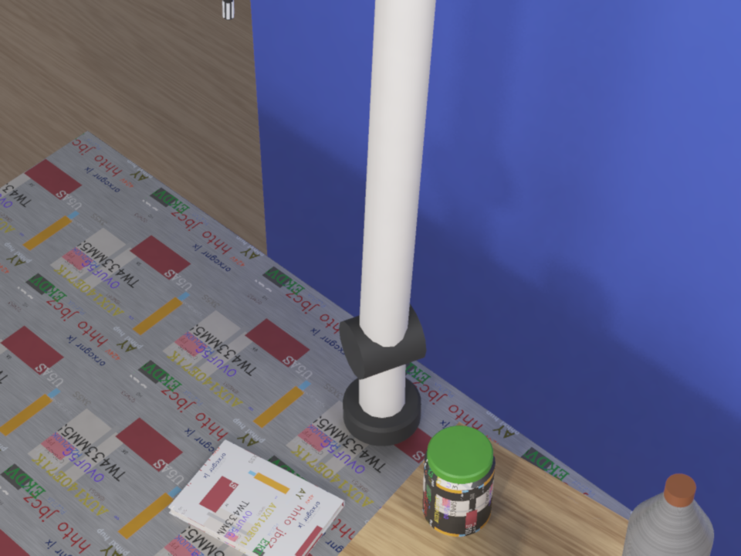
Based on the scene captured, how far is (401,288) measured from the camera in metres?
1.937

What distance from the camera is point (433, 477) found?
6.474 ft

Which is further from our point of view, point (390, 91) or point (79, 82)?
point (79, 82)

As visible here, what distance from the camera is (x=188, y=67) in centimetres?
366.1

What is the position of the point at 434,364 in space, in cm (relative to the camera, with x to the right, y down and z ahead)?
(10.9, 14.5, 290.2)

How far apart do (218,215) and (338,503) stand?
138.5cm

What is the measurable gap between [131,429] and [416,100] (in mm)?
674

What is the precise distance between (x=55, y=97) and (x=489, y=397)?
1278mm

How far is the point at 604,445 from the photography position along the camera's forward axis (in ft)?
8.783

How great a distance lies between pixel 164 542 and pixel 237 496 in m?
0.103

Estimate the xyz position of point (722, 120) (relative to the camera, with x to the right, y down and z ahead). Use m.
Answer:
(0.428, -0.191, 2.098)

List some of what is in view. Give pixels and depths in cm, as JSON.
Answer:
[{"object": "book", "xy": [255, 505], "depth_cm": 205.6}]

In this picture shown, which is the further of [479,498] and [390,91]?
[479,498]

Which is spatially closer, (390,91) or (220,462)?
(390,91)

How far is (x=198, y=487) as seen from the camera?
2074 mm

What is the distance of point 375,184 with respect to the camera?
1.801 m

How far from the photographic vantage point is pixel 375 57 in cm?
166.9

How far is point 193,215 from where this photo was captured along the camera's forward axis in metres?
2.404
